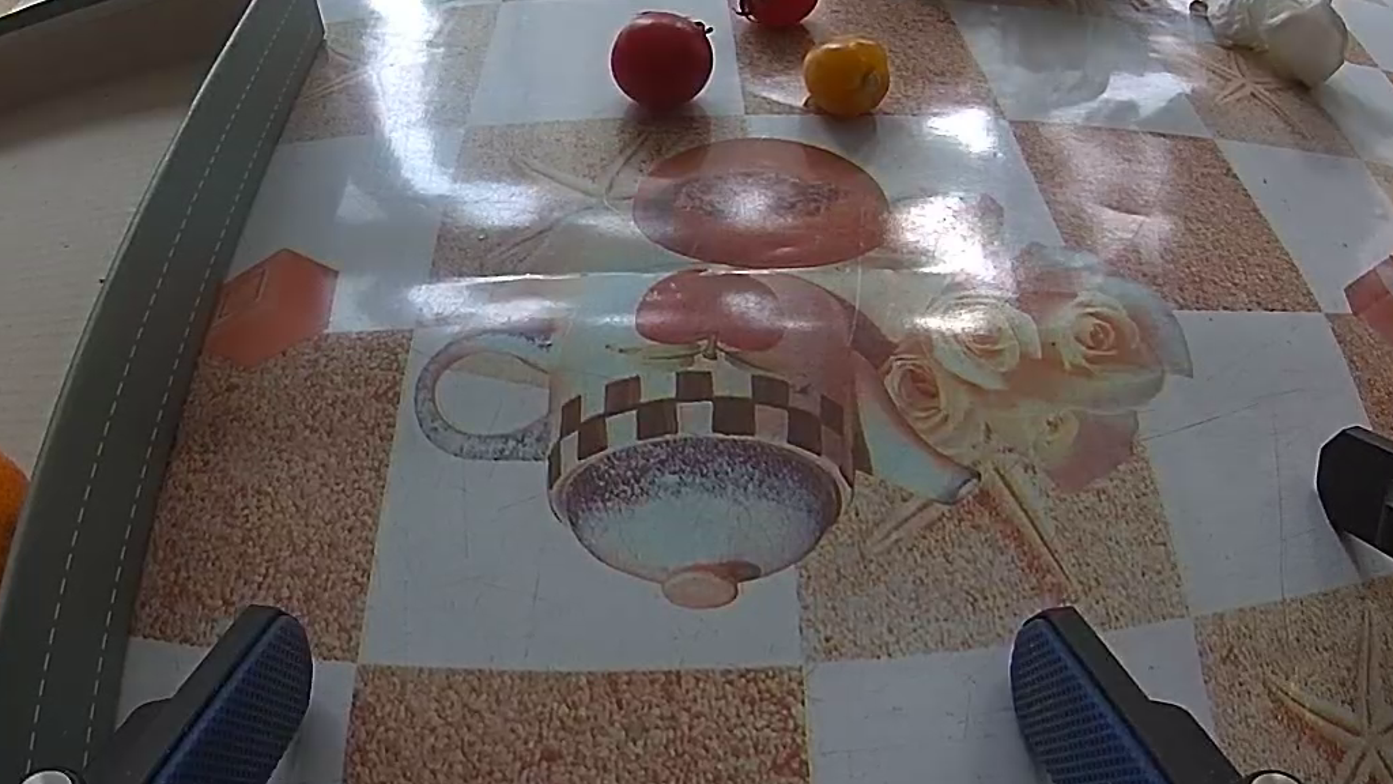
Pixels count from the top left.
| the small red tomato located at (660,53) → the yellow tomato located at (849,71) length | 4cm. |
| grip width for the small red tomato located at (660,53) | 2cm. |
| measured depth of the yellow tomato located at (849,71) | 18cm. |
| the small red tomato located at (660,53) distance to camera | 18cm. |
